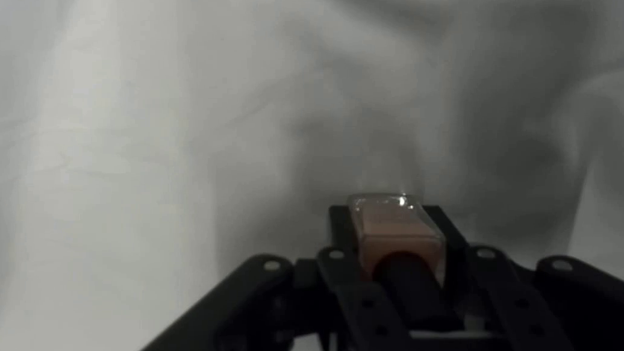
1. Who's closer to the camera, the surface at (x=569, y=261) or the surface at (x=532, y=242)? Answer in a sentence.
Of the surface at (x=569, y=261) and the surface at (x=532, y=242), the camera is closer to the surface at (x=569, y=261).
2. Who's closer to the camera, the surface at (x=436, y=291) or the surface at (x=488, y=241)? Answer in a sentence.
Of the surface at (x=436, y=291) and the surface at (x=488, y=241), the camera is closer to the surface at (x=436, y=291).
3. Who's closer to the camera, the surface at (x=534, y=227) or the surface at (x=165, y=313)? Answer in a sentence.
Of the surface at (x=534, y=227) and the surface at (x=165, y=313), the camera is closer to the surface at (x=534, y=227).
